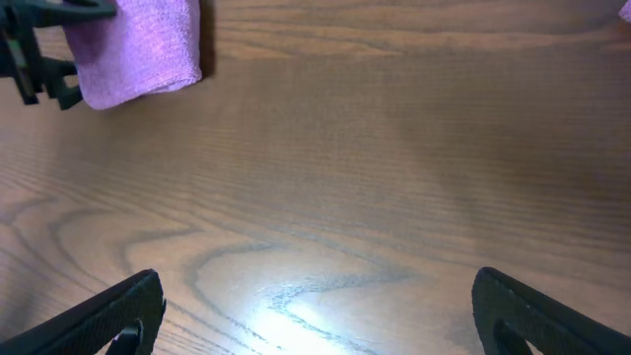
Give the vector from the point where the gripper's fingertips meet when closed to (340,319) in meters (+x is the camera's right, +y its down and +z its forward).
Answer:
(0.022, 0.075, 0.150)

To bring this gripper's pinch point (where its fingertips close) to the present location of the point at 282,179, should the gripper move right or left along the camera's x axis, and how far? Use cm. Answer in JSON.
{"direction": "left", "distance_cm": 2.7}

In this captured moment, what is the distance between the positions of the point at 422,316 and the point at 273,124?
20.2cm

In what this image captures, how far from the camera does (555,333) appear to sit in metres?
0.061

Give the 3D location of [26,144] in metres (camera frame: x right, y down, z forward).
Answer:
(-0.385, -0.043, 0.426)

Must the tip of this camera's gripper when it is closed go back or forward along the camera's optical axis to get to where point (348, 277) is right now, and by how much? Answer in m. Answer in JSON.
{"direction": "forward", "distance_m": 0.155}

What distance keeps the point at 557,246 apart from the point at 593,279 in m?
0.026

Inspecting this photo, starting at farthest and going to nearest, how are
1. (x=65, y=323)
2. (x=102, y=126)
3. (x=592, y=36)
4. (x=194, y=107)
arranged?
1. (x=102, y=126)
2. (x=194, y=107)
3. (x=592, y=36)
4. (x=65, y=323)

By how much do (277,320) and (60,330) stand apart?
217 mm

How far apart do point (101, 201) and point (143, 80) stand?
145mm

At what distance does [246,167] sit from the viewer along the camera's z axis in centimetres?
30.3

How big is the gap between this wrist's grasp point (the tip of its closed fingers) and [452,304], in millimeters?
169

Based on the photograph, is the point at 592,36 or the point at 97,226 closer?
the point at 592,36

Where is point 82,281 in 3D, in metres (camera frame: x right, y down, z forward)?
(-0.249, 0.114, 0.342)

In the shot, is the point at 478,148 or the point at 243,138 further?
the point at 243,138

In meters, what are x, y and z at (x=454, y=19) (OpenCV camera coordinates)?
(0.118, -0.131, 0.265)

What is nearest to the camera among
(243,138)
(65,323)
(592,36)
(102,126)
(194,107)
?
(65,323)

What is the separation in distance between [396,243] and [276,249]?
0.101m

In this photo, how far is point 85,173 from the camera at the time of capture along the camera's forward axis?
376 mm

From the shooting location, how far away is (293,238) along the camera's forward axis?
0.271m

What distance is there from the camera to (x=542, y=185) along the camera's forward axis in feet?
0.719

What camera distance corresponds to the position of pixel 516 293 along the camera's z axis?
0.075 m

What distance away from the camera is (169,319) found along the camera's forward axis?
0.971 feet

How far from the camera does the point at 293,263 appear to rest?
0.875 ft

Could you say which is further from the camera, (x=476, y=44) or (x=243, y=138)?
(x=243, y=138)

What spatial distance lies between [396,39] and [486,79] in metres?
0.082

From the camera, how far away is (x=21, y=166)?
42.0 cm
